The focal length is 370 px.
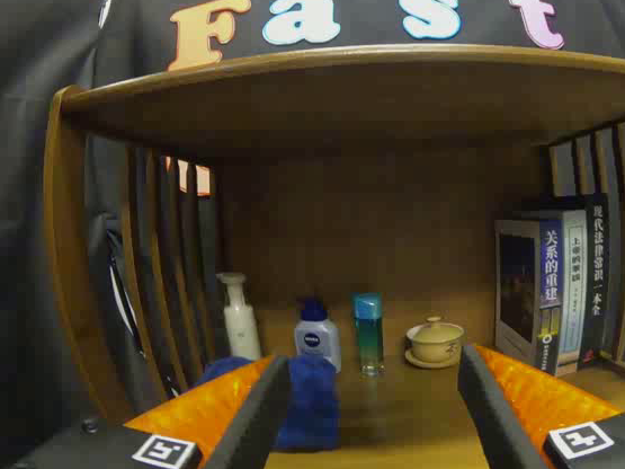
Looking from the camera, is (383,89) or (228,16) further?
(228,16)

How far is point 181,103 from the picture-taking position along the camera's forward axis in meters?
0.26

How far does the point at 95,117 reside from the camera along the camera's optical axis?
0.26 m

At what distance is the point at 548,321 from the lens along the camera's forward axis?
1.232 feet

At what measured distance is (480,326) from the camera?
21.91 inches

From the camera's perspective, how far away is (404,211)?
22.02 inches

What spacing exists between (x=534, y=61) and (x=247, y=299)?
48.7cm

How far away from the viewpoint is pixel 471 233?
549 millimetres

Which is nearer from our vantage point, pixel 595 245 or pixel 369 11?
pixel 595 245

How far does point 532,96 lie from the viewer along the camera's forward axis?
0.844 ft

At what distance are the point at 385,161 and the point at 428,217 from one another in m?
0.12

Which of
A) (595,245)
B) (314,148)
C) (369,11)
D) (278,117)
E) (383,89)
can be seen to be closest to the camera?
(383,89)

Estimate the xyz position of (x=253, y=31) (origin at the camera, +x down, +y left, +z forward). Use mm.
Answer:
(-685, 201, 936)

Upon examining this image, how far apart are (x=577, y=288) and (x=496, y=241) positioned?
0.18 metres

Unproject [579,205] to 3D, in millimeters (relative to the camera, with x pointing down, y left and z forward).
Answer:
(-35, -321, 361)

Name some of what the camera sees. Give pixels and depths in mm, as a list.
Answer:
- teal tumbler [369,333]: 504 mm
- blue cap [313,309]: 514 mm
- white pump bottle [240,317]: 515 mm
- tan lidded cup [436,341]: 477 mm
- shelf [382,82]: 240 mm

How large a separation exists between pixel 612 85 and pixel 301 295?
528mm

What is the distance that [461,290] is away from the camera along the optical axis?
1.826ft
